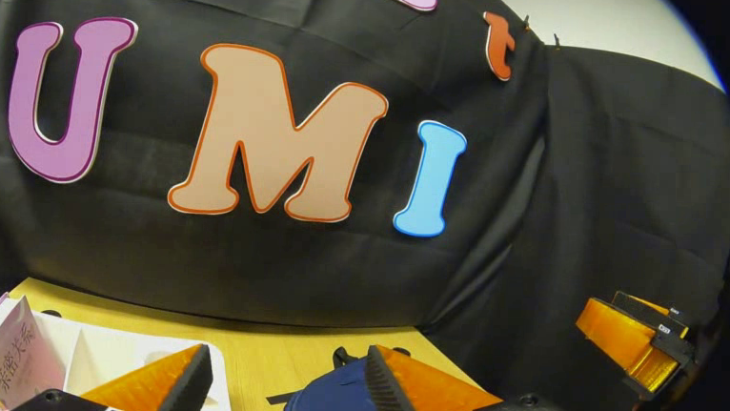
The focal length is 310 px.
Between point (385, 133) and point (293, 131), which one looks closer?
point (293, 131)

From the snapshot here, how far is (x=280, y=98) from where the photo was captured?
43.0cm

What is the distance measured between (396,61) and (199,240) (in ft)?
1.713

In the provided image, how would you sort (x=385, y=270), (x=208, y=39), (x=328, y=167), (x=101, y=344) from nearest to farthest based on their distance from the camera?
(x=101, y=344), (x=208, y=39), (x=328, y=167), (x=385, y=270)

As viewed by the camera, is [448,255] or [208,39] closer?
[208,39]

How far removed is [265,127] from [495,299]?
2.753 feet

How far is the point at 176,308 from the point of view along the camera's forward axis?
0.540 m

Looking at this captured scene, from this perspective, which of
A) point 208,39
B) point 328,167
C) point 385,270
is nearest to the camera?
point 208,39

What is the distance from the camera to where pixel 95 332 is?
22.1 centimetres

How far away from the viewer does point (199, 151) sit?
0.402 metres

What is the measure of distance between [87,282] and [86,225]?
0.188 m

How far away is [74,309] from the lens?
0.394m

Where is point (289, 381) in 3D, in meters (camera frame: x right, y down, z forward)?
(-0.132, 0.403, 0.505)

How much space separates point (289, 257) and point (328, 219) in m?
0.116

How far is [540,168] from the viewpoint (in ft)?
2.678

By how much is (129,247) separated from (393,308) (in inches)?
26.05

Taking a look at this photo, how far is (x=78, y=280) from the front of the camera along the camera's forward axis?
0.415m

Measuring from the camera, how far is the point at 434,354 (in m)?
0.785

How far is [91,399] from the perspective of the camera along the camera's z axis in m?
0.050

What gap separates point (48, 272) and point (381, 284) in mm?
801

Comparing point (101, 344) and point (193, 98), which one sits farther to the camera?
point (193, 98)

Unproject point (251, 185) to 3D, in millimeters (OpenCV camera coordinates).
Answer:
(-183, -38, 467)

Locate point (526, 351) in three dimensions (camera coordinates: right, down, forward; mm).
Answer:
(465, 423, 653)
